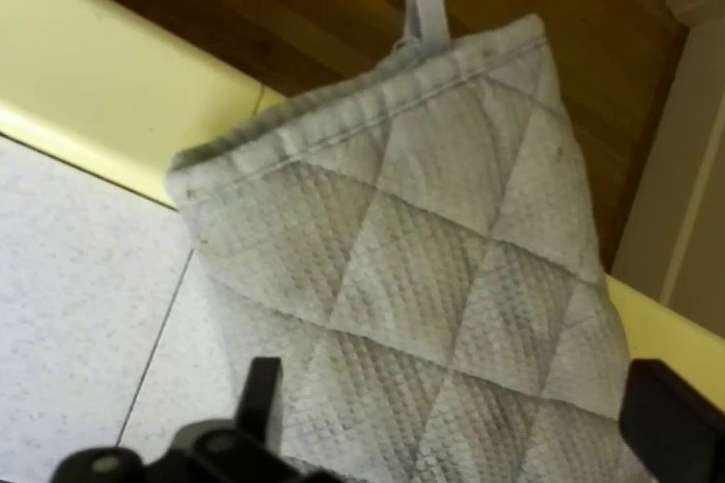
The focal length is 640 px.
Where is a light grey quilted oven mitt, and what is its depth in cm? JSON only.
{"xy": [413, 261], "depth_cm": 21.1}
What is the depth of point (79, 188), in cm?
21.4
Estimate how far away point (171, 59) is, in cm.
21.6
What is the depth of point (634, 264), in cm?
123.5
